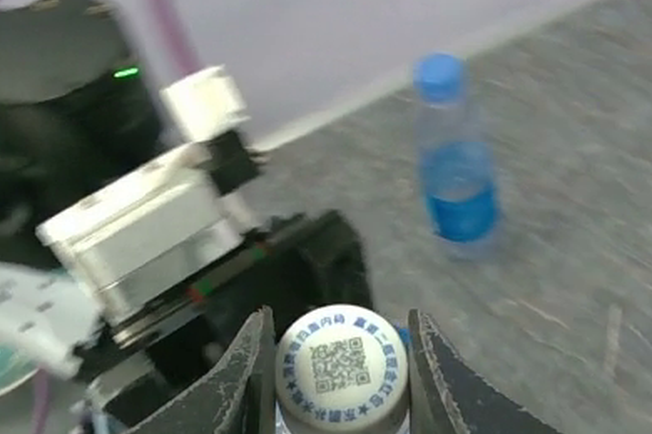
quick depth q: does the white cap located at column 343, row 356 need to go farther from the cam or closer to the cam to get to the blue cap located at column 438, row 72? farther
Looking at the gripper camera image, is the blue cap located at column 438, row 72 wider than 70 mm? No.
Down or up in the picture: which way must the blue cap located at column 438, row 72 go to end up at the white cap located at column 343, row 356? down
